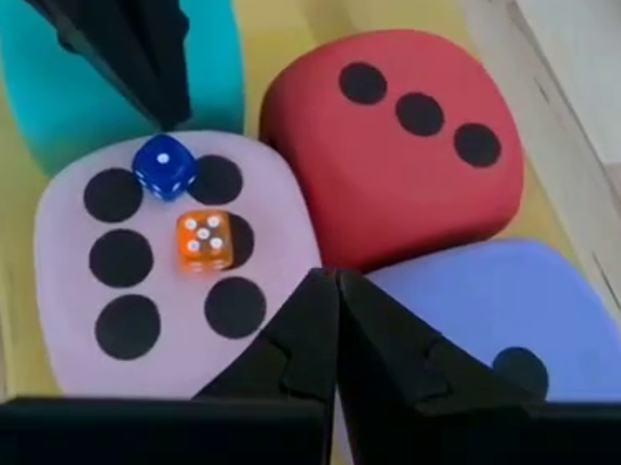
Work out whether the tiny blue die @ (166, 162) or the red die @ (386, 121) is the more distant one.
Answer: The red die
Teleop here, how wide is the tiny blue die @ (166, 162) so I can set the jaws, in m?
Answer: Roughly 0.017 m
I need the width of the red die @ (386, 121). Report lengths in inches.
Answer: Roughly 3.0 in
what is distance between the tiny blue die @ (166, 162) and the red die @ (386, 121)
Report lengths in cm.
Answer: Roughly 7.4 cm
